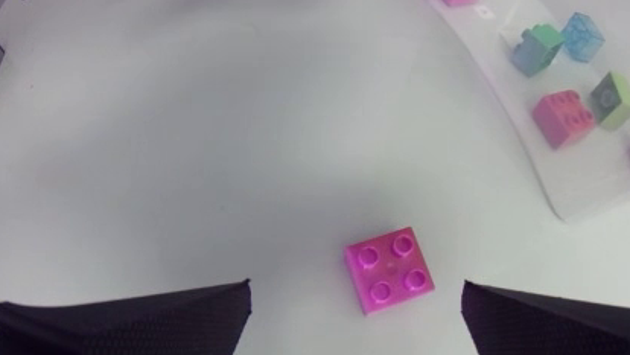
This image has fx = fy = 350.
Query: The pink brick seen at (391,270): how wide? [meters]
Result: 0.033 m.
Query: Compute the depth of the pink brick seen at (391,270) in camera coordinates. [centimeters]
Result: 14.8 cm.
